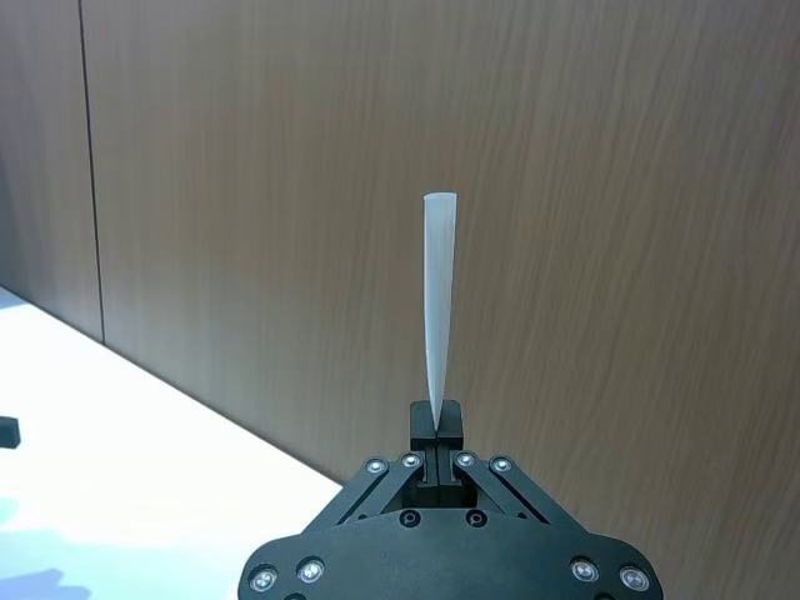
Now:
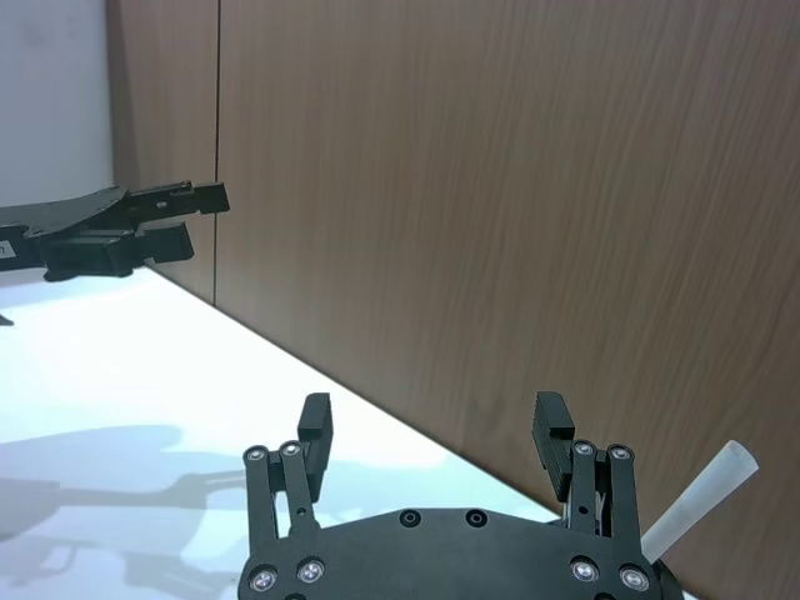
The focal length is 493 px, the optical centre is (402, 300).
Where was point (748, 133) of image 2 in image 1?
[574, 178]
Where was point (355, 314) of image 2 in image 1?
[244, 349]
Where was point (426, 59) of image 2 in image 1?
[288, 96]
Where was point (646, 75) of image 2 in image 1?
[486, 120]
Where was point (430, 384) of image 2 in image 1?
[320, 417]
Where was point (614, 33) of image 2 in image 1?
[455, 78]
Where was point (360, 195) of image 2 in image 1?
[238, 230]
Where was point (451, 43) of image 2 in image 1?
[310, 80]
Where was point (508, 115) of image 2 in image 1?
[368, 154]
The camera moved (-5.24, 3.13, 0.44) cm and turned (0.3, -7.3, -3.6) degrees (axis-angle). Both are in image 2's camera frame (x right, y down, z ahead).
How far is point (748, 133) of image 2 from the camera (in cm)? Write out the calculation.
In image 1: (574, 178)
Lens distortion: small
With the camera's turn undone = (574, 178) rotated by (-0.3, 7.3, 3.6) degrees = (656, 188)
Parallax in x = 656 - 748 = -92 px
Pixels from centre = 656 - 402 = 254 px
Depth = (focal length · move right - pixels from centre · move ahead) / parallax = (493 · (-5.24) - 254 · 0.44) / (-92) = (-2583.32 - 111.76) / (-92) = -2695.08 / (-92) = 29.3 cm
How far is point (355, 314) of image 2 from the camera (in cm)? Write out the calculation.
In image 1: (244, 349)
Lens distortion: small
With the camera's turn undone = (244, 349) rotated by (-0.3, 7.3, 3.6) degrees = (308, 342)
Parallax in x = 308 - 355 = -47 px
Pixels from centre = 308 - 402 = -94 px
Depth = (focal length · move right - pixels from centre · move ahead) / parallax = (493 · (-5.24) - (-94) · 0.44) / (-47) = (-2583.32 - (-41.36)) / (-47) = -2541.96 / (-47) = 54.1 cm
